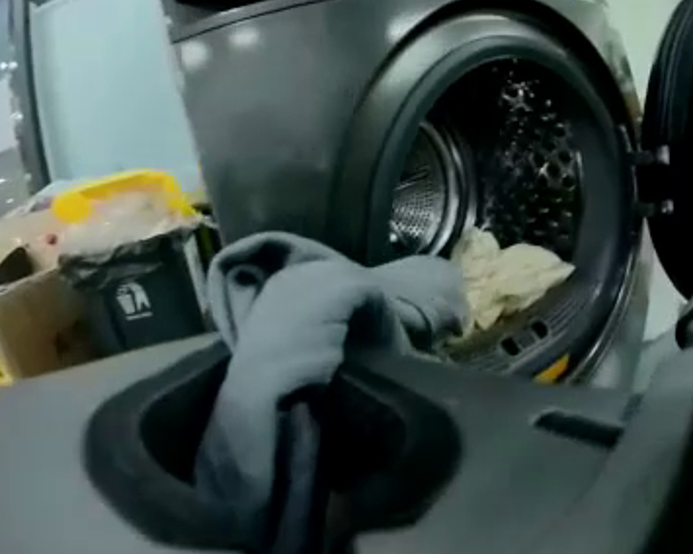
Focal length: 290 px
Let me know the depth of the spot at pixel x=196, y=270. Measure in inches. Roughly 31.4 inches.
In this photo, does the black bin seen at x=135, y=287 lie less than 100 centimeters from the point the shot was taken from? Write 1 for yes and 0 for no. 1
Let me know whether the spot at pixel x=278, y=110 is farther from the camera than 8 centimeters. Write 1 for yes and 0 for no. 1
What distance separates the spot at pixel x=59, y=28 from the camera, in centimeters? Roughly 70.7 centimeters.
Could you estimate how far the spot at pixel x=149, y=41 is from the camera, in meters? Roughly 0.915 meters.
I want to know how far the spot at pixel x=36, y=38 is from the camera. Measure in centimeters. Roughly 66.9 centimeters.
